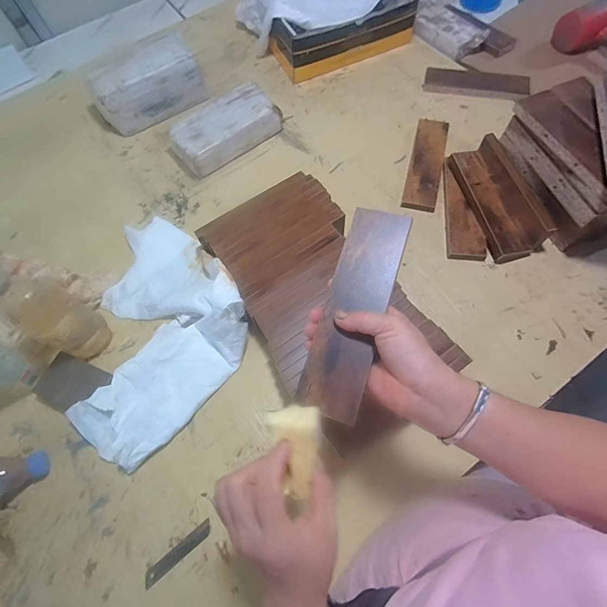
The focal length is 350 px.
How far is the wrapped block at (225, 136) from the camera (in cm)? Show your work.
Endpoints: (177, 158), (271, 100)
Physical size ≈ 22.2 cm
Apparent size = √((271 − 177)² + (158 − 100)²) = 110 px
Distance = focal length × physical size / apparent size = 350 × 22.2 / 110 = 70.6 cm
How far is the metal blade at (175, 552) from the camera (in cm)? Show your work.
Endpoints: (145, 582), (210, 524)
Physical size ≈ 11.2 cm
Apparent size = √((210 − 145)² + (582 − 524)²) = 87 px
Distance = focal length × physical size / apparent size = 350 × 11.2 / 87 = 45.1 cm
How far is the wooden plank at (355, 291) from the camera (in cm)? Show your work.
Endpoints: (382, 212), (323, 416)
Physical size ≈ 21.0 cm
Apparent size = √((382 − 323)² + (416 − 212)²) = 212 px
Distance = focal length × physical size / apparent size = 350 × 21.0 / 212 = 34.7 cm
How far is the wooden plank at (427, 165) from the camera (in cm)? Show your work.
Endpoints: (435, 120), (416, 210)
Physical size ≈ 17.8 cm
Apparent size = √((435 − 416)² + (210 − 120)²) = 92 px
Distance = focal length × physical size / apparent size = 350 × 17.8 / 92 = 67.7 cm
